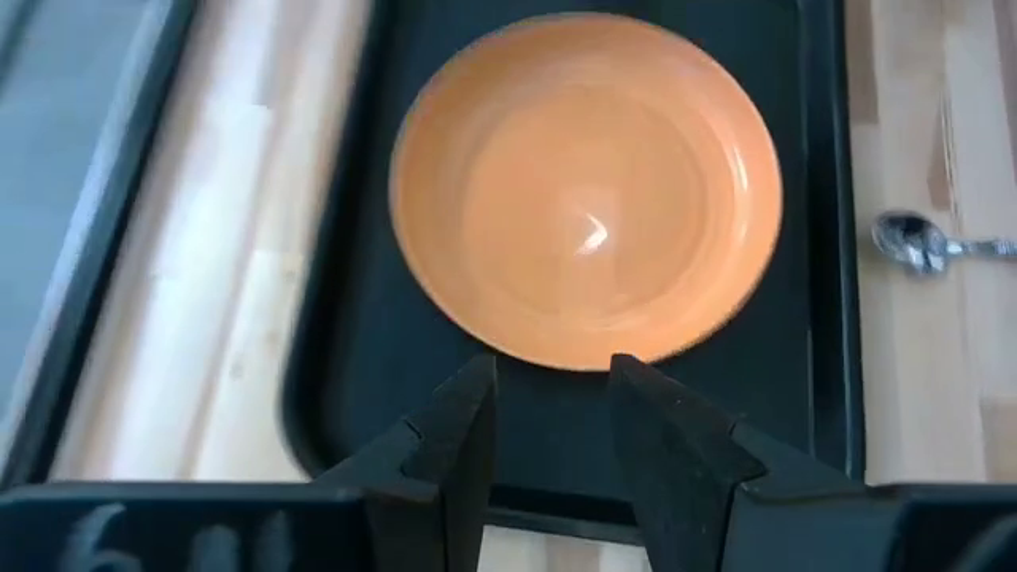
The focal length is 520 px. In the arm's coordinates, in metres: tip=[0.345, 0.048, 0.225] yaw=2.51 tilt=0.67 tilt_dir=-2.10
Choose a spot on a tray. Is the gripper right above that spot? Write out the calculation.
Tray: at (378, 347)
Going straight down, the gripper lands at: (558, 433)
Gap right in the image ≈ -0.119 m
Gap up in the image ≈ 0.056 m
Image right, in the arm's axes = (cos(yaw), sin(yaw)) = (cos(2.51), sin(2.51)) = (-0.807, 0.590)
Image up, in the arm's axes = (-sin(yaw), cos(yaw)) = (-0.590, -0.807)
Move = gap right × image right + gap up × image up = -0.119 × (-0.807, 0.590) + 0.056 × (-0.590, -0.807) = (0.063, -0.115) m
New position = tip + move = (0.345, 0.048) + (0.063, -0.115) = (0.408, -0.067) m
Distance to move = √(0.063² + (-0.115)²) = 0.131 m
Lined up (within 0.02 m)? 0.131 ≥ 0.02, so no
